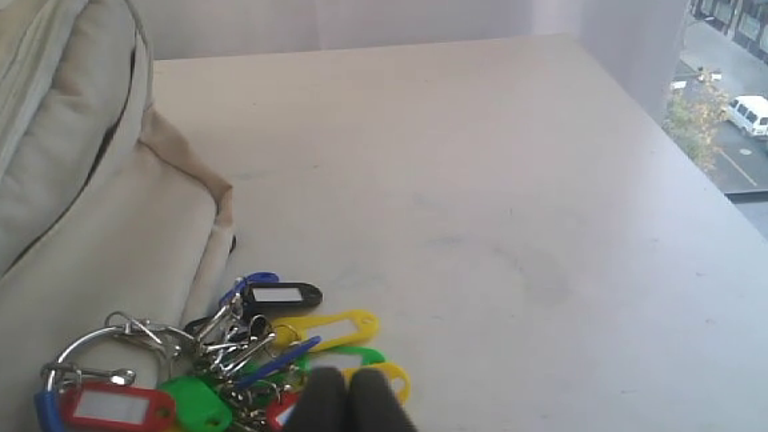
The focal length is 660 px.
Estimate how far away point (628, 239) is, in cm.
41.3
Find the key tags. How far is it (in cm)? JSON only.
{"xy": [196, 410], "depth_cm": 29.5}
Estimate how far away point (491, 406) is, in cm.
31.6
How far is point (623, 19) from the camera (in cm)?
76.0
